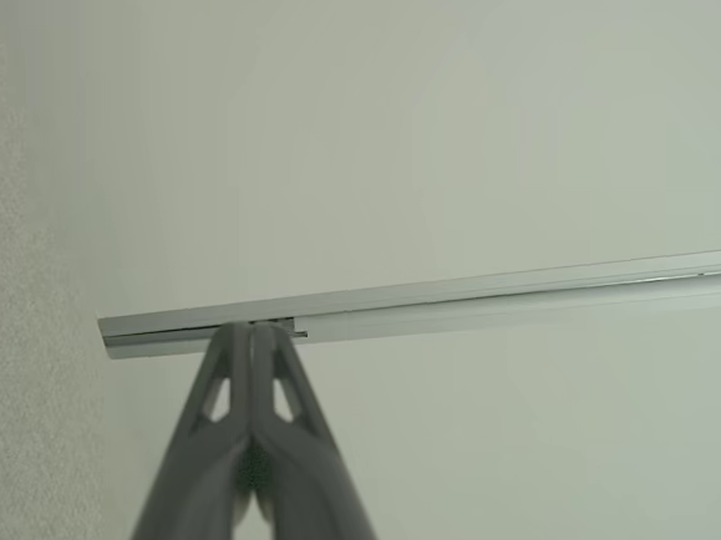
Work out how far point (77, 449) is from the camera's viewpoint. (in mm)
Relative to the camera, point (77, 449) sits at a depth of 334 mm.

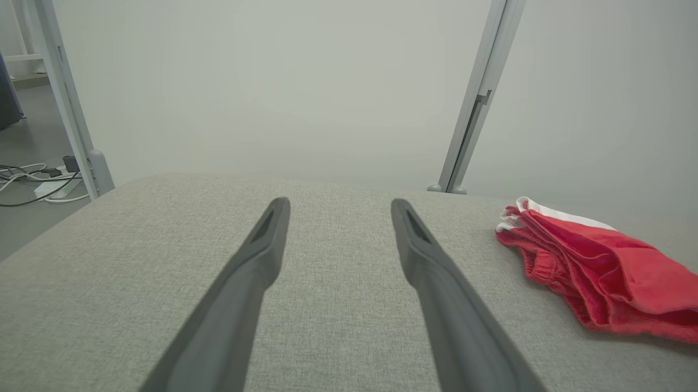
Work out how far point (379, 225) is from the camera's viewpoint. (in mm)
Relative to the camera, point (379, 225) sits at a depth of 332 mm.

